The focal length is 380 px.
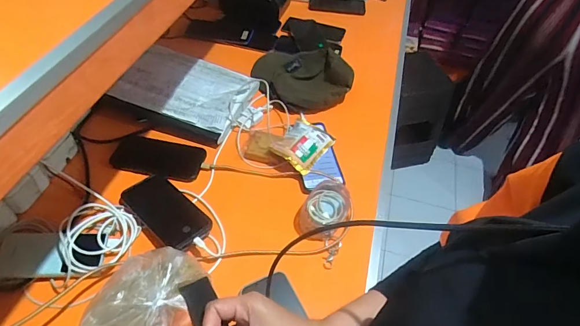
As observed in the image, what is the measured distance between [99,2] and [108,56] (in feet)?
0.658

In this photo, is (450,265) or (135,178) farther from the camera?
(135,178)

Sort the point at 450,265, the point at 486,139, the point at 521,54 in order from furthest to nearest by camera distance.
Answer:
the point at 486,139, the point at 521,54, the point at 450,265

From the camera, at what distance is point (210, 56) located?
101.6 centimetres

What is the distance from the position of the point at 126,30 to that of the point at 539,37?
4.797 feet

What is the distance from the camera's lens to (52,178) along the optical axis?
675mm

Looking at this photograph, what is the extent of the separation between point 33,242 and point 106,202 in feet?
0.369

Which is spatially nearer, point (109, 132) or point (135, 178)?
point (135, 178)

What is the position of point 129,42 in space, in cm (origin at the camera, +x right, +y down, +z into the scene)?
(-17.7, -13.3, 42.1)

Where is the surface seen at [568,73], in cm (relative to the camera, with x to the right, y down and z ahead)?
(99.2, -31.8, 135.8)

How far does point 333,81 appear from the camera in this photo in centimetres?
87.6

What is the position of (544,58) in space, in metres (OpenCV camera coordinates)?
(0.941, -0.389, 1.411)

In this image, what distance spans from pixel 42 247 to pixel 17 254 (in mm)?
31

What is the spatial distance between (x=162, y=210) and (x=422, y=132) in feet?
4.615

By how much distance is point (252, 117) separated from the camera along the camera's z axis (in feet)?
2.580

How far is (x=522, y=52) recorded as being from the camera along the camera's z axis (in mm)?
1417

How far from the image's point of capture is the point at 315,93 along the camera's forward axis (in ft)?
2.693

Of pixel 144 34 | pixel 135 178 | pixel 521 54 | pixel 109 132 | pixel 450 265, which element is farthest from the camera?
pixel 521 54

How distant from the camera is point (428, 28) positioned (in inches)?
80.85

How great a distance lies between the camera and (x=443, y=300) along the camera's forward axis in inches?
10.50

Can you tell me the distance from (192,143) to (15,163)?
1.437 feet

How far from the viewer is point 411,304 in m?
0.286

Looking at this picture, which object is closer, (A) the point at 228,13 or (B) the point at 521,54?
(A) the point at 228,13
